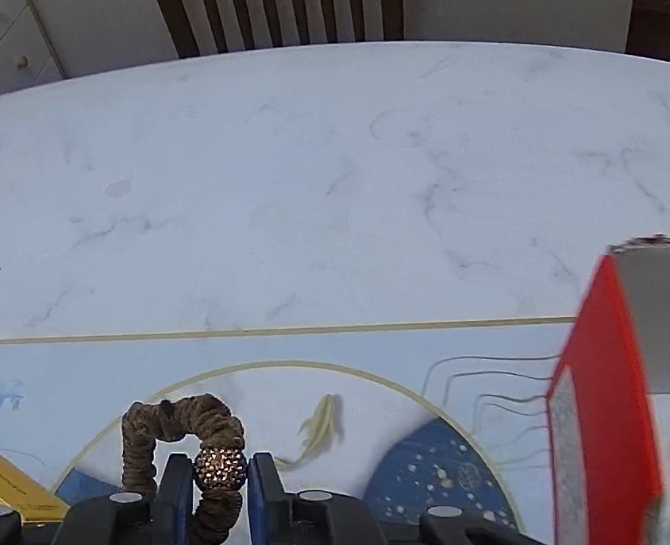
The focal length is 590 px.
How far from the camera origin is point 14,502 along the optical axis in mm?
154

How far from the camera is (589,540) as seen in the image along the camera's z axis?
0.198 metres

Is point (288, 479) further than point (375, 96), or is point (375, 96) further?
point (375, 96)

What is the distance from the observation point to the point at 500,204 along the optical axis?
0.372 meters

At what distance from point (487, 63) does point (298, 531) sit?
46.4 cm

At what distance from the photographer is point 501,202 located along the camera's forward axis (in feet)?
1.226

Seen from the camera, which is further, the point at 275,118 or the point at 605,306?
the point at 275,118

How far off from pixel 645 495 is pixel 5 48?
1161 millimetres

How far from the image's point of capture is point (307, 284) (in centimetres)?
34.3

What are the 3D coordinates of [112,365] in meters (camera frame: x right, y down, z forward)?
(-0.126, 0.052, 0.318)

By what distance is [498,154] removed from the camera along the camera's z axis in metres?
0.402

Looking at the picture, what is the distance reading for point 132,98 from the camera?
19.22 inches

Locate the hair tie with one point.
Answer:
(181, 426)

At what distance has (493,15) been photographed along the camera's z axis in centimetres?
115.2

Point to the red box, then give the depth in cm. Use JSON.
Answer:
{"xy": [598, 434], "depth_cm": 20.5}

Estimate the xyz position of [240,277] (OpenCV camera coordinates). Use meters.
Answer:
(-0.056, 0.003, 0.350)

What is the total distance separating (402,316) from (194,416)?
0.196m

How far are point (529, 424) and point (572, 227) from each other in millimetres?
139

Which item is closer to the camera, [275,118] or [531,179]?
[531,179]
